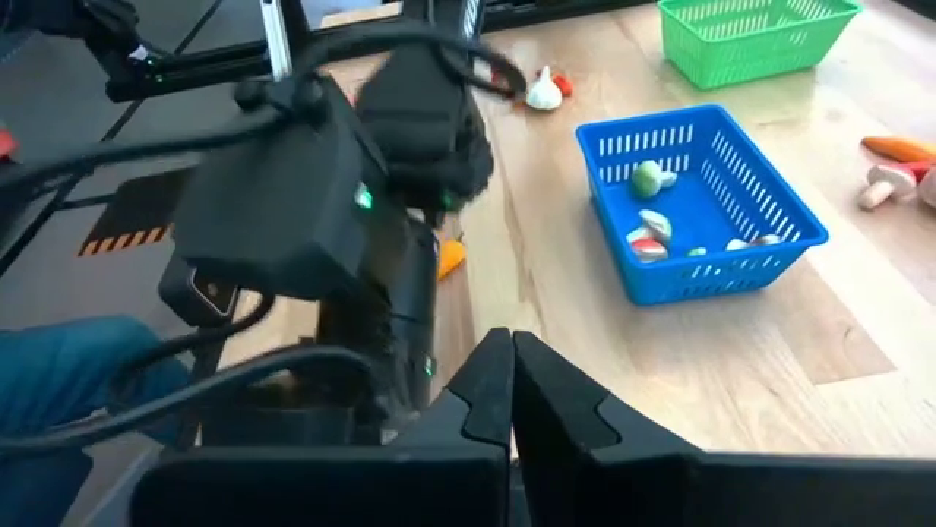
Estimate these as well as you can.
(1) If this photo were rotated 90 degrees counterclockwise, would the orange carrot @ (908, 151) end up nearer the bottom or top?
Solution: top
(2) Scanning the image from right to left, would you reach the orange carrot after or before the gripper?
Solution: before
